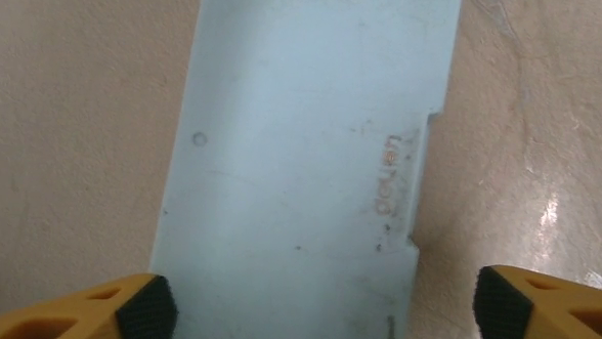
Question: relative position of the pale-blue flat plastic case at (309, 133) wrt fingertips in gripper coords
No need to be exact.
Answer: To get to the pale-blue flat plastic case at (309, 133): 0 cm to the left, 3 cm up and 2 cm forward.

